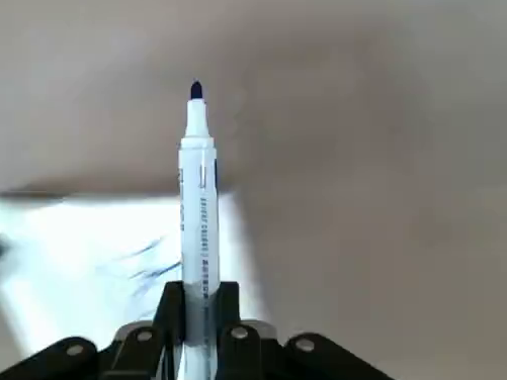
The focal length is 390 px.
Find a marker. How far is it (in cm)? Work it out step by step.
Pixel: (198, 188)
Opposite edges: (181, 241), (218, 240)
Span in pixels = sqrt((218 - 181)^2 + (241 - 240)^2) = 37 px
Physical span: about 1.3 cm
Depth = focal length * physical span / span in pixels = 390 * 1.3 / 37 = 13.7 cm
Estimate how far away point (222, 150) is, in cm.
26.8
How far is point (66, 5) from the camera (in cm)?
26.4
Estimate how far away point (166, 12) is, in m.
0.241
